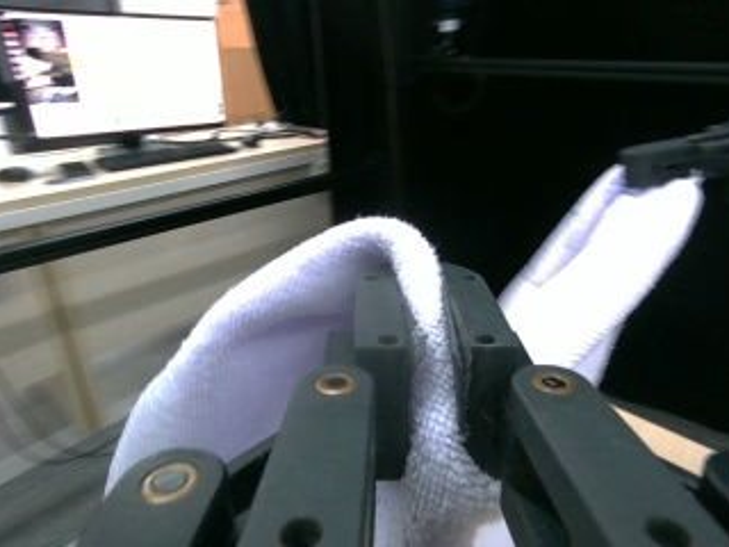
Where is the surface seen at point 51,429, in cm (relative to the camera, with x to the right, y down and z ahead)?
(-92.9, 46.3, 145.5)

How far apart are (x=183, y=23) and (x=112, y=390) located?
1.218 m

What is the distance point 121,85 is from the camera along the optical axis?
1513mm

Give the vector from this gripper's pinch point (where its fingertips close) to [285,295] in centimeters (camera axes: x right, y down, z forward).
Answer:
(-3.0, -0.1, 0.7)

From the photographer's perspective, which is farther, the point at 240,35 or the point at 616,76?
the point at 240,35

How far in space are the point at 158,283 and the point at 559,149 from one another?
1.190 metres

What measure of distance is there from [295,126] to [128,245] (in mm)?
893

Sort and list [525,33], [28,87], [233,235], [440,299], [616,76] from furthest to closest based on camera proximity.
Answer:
[233,235] → [28,87] → [525,33] → [616,76] → [440,299]

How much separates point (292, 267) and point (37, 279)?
4.535ft

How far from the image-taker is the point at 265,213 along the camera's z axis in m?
1.756

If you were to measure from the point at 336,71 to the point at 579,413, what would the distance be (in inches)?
61.73

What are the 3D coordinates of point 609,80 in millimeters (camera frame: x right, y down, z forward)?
(515, -405, 1028)

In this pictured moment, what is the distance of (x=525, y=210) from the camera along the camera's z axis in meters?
1.242

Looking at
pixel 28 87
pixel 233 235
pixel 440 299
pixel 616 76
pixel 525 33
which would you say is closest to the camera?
pixel 440 299

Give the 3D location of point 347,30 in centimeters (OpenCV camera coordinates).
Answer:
(-4.9, -69.9, 141.3)

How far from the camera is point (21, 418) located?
1.498 meters

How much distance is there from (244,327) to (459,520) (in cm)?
6.4

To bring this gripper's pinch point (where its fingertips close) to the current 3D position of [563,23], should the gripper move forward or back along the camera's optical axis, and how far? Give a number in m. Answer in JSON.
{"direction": "forward", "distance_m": 0.960}

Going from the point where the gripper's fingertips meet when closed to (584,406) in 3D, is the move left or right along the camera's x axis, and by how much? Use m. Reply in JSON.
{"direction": "right", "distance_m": 0.019}

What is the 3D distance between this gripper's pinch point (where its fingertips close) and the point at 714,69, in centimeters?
107.2

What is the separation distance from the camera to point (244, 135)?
186.1 cm

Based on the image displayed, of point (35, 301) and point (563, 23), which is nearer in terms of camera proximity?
point (563, 23)

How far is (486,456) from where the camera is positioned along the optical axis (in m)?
0.084

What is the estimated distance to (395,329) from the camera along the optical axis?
0.277 feet

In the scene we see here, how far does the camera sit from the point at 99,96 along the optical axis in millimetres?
1480

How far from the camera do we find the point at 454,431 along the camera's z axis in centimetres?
8.7

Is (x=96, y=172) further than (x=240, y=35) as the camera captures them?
No
